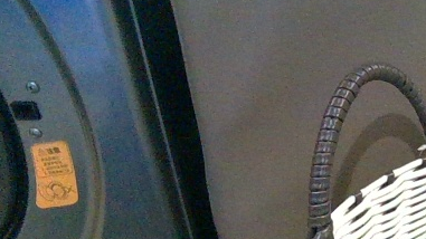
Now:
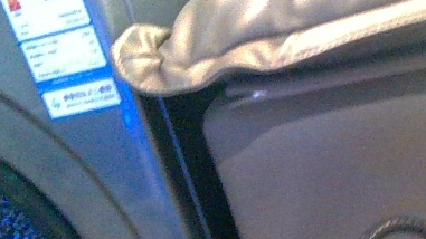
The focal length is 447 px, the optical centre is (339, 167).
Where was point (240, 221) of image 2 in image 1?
[191, 62]
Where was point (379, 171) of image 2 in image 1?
[360, 17]
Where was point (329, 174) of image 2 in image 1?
[304, 14]
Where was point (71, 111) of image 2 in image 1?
out of view
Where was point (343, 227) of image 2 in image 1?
[310, 79]
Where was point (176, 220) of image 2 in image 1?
[113, 48]
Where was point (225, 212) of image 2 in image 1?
[169, 54]
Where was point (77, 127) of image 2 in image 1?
out of view
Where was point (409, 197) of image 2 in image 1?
[387, 51]
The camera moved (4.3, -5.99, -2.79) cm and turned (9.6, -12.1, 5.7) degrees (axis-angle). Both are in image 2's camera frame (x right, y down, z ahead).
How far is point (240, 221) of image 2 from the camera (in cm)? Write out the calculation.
Same point in image 1: (191, 62)
Lens distortion: small
With the camera's turn undone = (191, 62) rotated by (-9.6, 12.1, -5.7) degrees = (287, 151)
Disparity in y = 151 - 221 = -70 px
Pixels from centre = 151 - 167 = -16 px
Depth = (focal length * move down - pixels from centre * move ahead) / disparity = (447 * (-5.99) - (-16) * (-2.79)) / (-70) = (-2677.53 - 44.64) / (-70) = -2722.17 / (-70) = 38.9 cm
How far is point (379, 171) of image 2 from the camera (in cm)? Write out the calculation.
Same point in image 1: (360, 17)
Lens distortion: small
With the camera's turn undone = (360, 17) rotated by (-9.6, 12.1, -5.7) degrees = (443, 88)
Disparity in y = 88 - 171 = -83 px
Pixels from centre = 88 - 167 = -79 px
Depth = (focal length * move down - pixels from centre * move ahead) / disparity = (447 * (-5.99) - (-79) * (-2.79)) / (-83) = (-2677.53 - 220.41) / (-83) = -2897.94 / (-83) = 34.9 cm
